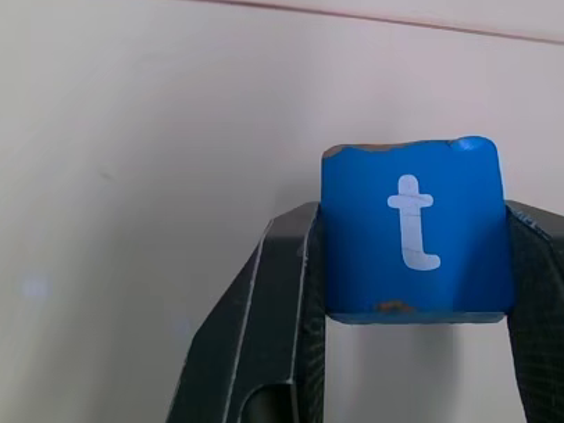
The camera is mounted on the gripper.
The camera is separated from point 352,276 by 3.6 inches.
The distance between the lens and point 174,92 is 5.9 inches.
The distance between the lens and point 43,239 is 5.1 inches.
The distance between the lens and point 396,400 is 4.2 inches.
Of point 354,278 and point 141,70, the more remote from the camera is point 141,70.
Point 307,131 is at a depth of 5.6 inches.
